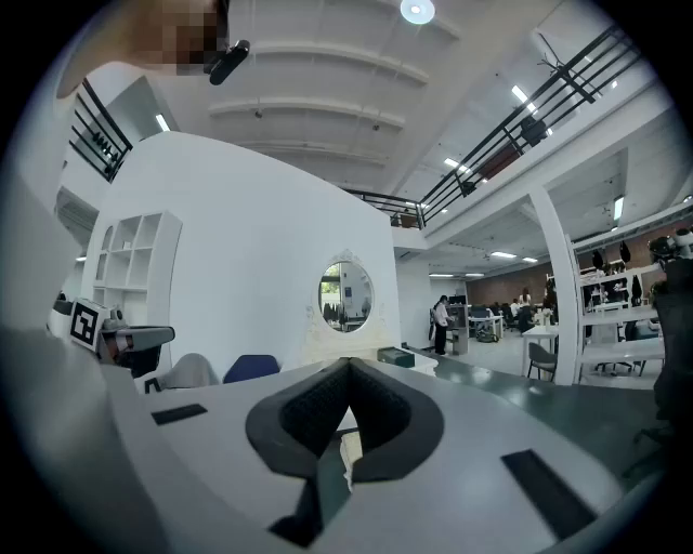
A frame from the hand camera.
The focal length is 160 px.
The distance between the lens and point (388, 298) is 136.4 cm.
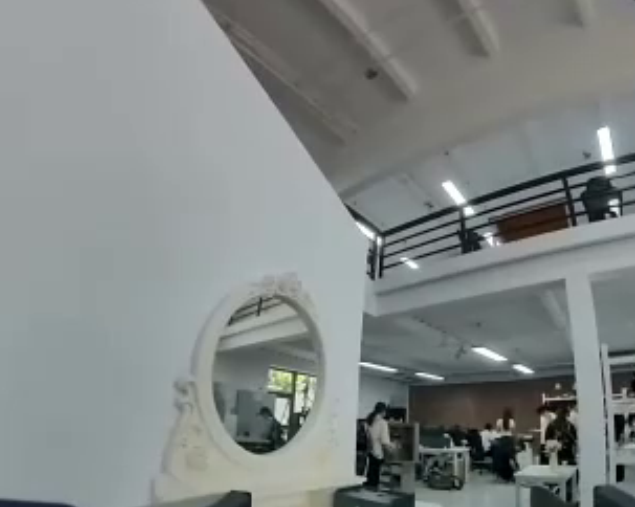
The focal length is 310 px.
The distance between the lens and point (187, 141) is 115.9 cm.
